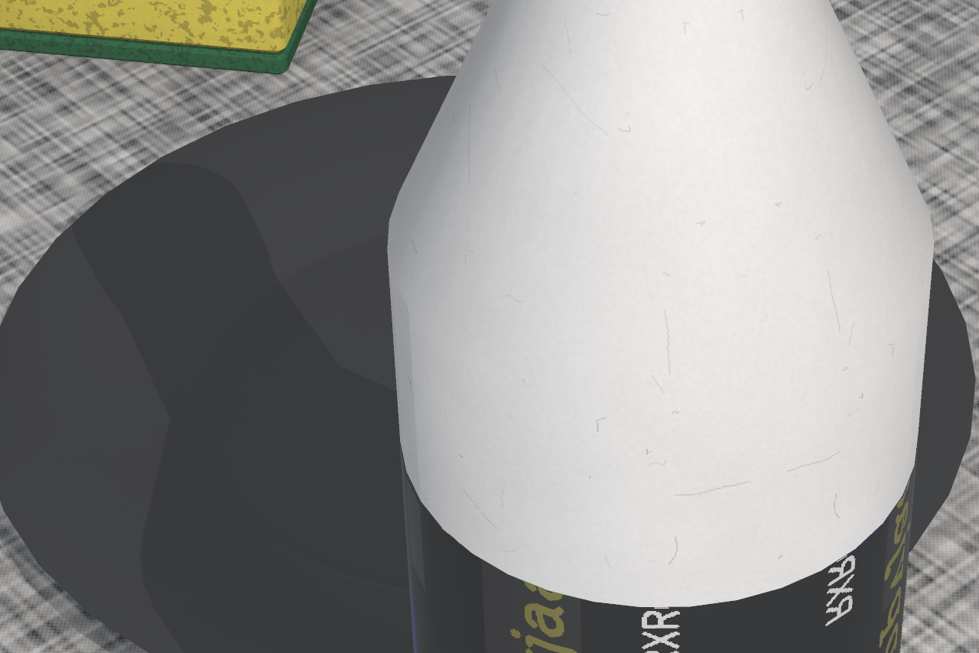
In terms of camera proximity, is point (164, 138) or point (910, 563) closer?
point (910, 563)

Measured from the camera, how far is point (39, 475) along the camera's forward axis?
63.4 centimetres

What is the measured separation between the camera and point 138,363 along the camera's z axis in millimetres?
667

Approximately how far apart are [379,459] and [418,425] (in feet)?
0.769

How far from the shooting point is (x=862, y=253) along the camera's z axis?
38.9 centimetres

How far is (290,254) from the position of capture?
0.702 meters

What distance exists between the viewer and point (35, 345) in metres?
0.667

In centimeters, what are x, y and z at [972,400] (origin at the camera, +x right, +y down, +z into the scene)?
(10.5, 1.6, 64.1)

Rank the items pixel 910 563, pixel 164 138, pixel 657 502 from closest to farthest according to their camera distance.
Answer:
pixel 657 502
pixel 910 563
pixel 164 138

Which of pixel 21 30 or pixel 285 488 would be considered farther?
pixel 21 30

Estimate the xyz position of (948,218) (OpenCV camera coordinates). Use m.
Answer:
(0.111, -0.026, 0.714)

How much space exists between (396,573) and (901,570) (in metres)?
0.202

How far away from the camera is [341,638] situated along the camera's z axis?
1.959ft

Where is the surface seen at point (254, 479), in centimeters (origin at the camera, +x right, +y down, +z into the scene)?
(-5.1, 3.3, 64.4)

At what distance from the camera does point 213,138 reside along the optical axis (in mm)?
724

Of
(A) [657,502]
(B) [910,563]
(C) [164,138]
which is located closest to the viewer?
(A) [657,502]

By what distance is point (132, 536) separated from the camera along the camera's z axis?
62.1 centimetres

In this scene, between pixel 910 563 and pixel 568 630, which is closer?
pixel 568 630

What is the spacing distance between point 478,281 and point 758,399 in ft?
0.131

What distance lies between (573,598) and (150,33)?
0.388 meters

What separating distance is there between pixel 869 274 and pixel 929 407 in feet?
0.841

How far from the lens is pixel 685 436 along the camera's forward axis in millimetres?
387
